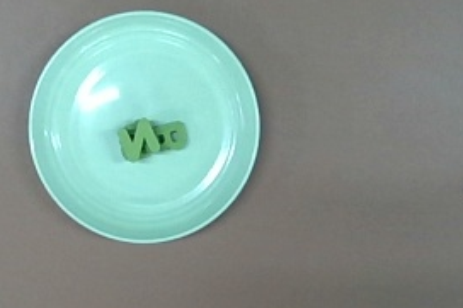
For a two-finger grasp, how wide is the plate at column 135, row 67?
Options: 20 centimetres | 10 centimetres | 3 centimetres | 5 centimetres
20 centimetres
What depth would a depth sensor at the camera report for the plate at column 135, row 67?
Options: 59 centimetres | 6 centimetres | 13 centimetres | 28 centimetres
59 centimetres
